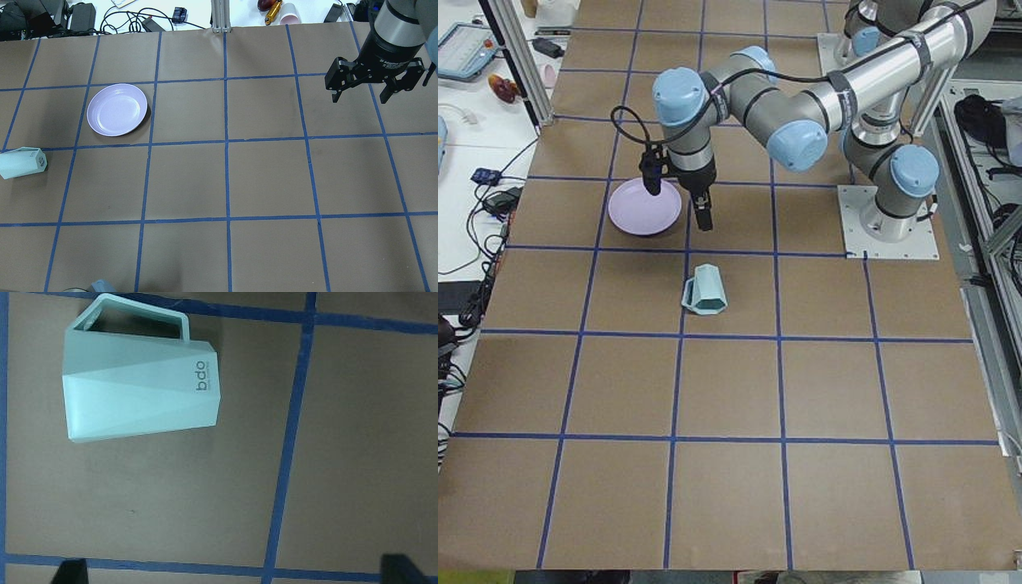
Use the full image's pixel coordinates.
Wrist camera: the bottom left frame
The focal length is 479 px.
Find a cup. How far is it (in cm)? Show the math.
Pixel: (141, 390)
Edge pixels: (62, 371), (217, 354)
Apparent size = sqrt((217 - 62)^2 + (371 - 354)^2) = 156 px
Real size: about 10.6 cm
Distance from the camera = focal length * real size / apparent size = 479 * 10.6 / 156 = 32.5 cm
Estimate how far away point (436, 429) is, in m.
0.42
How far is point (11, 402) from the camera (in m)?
0.39
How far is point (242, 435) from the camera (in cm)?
41.1
